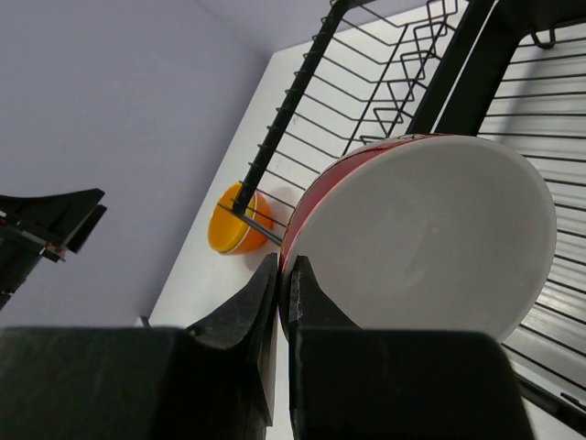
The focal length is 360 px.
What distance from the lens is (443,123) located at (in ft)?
0.980

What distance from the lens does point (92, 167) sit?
75.8 centimetres

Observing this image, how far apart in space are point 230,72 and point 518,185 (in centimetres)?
83.7

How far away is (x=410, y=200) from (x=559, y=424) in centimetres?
19.1

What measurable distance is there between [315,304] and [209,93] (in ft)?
2.782

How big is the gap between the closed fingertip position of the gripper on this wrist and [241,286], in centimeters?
44.6

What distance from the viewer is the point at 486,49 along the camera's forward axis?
1.010 feet

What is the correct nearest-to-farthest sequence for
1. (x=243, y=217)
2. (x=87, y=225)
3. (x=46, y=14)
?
1. (x=243, y=217)
2. (x=87, y=225)
3. (x=46, y=14)

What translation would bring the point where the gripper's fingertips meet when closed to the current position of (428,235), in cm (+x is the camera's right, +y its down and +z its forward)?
(6.7, -1.1, 2.4)

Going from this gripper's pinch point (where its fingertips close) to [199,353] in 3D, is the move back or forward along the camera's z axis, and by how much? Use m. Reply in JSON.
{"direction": "back", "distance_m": 0.109}

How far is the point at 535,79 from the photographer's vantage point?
1.034ft

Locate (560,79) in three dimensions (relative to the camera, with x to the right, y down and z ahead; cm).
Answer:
(22.0, -11.7, 30.0)

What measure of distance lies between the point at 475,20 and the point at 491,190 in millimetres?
159

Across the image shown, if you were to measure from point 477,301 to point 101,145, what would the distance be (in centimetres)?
80.2

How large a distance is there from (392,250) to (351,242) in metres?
0.022

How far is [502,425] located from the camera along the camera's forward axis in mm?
28

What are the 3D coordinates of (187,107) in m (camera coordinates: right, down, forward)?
(-0.262, -0.256, 0.829)

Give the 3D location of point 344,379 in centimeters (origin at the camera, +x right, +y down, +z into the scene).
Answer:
(0.4, 1.4, 3.1)

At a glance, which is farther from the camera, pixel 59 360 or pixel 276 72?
pixel 276 72

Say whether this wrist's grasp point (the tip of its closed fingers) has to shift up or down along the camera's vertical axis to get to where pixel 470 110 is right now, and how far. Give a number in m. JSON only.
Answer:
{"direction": "up", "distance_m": 0.113}

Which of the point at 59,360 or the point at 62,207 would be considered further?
the point at 62,207

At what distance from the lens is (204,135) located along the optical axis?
861 mm

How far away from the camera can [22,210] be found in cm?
41.1

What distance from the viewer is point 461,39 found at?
24.0 centimetres

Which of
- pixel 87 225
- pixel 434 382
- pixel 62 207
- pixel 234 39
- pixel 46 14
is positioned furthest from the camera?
pixel 234 39

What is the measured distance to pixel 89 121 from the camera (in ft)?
2.419
